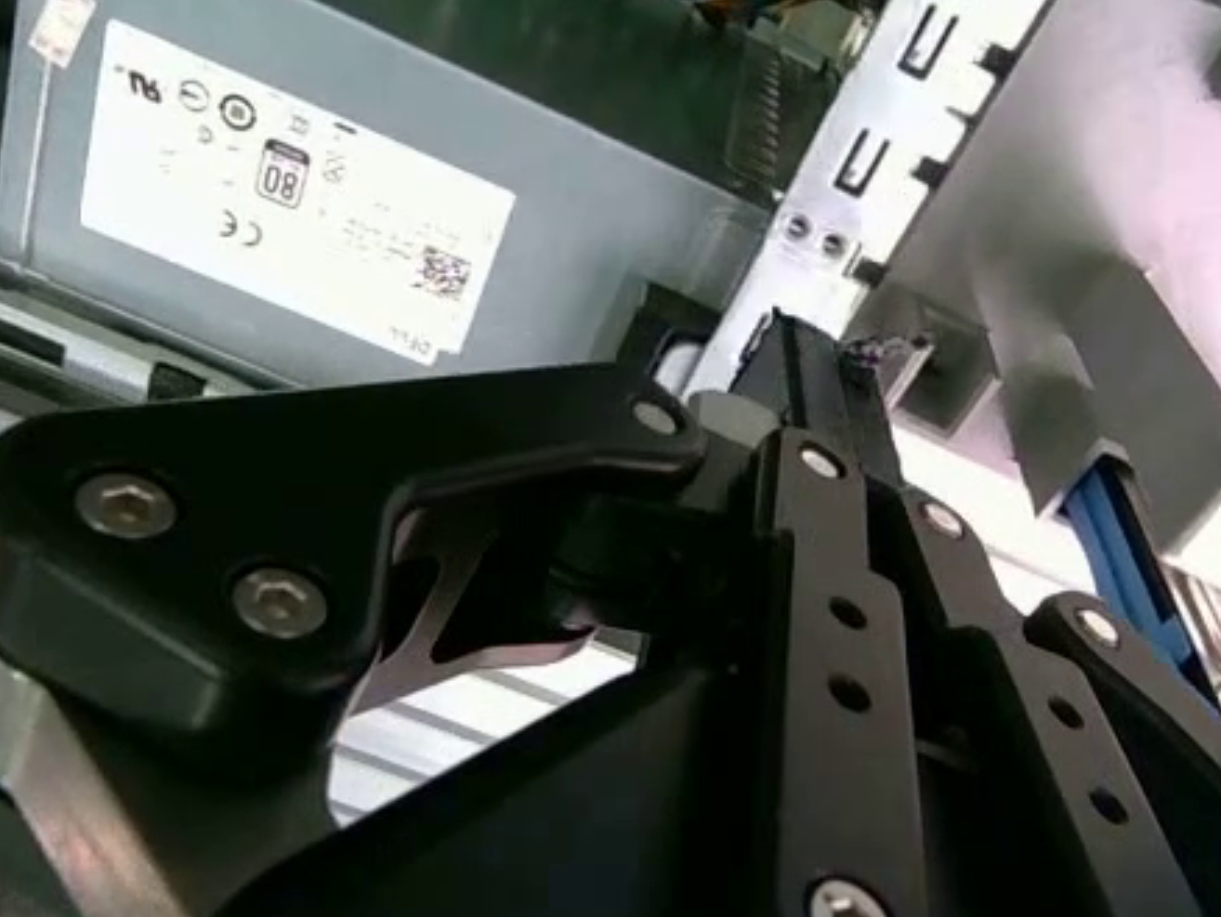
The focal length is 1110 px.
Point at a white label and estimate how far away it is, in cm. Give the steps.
Pixel: (221, 176)
Edge pixels: (94, 120), (481, 286)
Size in pixels = √((481 − 94)² + (286 − 120)²) = 421 px
True size ≈ 7.7 cm
Distance = focal length × true size ÷ size in pixels = 1110 × 7.7 ÷ 421 = 20.3 cm
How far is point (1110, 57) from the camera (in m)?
0.331
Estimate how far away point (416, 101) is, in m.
0.199
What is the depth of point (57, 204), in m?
0.212
